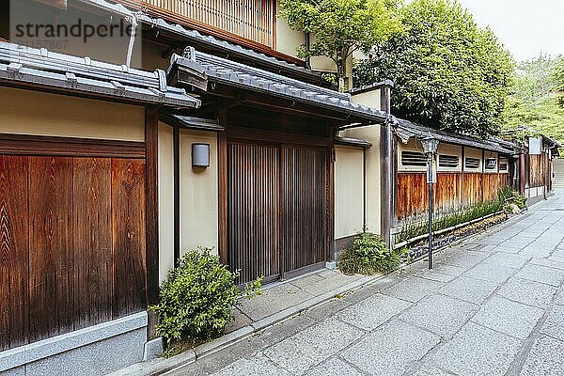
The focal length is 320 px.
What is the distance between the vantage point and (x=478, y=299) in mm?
5402

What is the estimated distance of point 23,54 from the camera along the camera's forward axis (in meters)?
2.79

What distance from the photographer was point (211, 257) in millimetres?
4418

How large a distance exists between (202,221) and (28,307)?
7.73ft

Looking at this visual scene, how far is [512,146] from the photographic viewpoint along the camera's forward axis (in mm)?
14906

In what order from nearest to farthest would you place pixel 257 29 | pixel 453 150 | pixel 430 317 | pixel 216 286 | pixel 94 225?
pixel 94 225 → pixel 216 286 → pixel 430 317 → pixel 257 29 → pixel 453 150

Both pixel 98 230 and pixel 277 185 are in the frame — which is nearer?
pixel 98 230

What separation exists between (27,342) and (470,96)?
40.5 ft

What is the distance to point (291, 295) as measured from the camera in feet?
18.3

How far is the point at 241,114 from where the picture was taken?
18.1ft

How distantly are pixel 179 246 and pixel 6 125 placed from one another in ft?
8.01

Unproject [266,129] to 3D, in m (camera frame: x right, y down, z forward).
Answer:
(-0.28, -1.07, 5.88)

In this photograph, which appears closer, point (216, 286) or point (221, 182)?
point (216, 286)

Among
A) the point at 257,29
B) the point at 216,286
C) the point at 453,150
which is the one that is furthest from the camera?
the point at 453,150

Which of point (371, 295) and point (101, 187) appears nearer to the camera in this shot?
point (101, 187)

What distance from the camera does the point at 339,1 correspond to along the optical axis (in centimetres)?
733

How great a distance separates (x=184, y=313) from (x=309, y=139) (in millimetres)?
4142

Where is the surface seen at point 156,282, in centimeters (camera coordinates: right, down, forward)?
(-146, 110, 375)

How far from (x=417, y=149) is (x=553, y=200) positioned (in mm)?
17916

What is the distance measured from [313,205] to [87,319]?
452 cm

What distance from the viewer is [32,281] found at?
9.74ft

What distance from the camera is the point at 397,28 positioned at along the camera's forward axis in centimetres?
816

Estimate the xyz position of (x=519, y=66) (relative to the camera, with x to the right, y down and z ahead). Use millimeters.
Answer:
(25036, -12840, 34062)
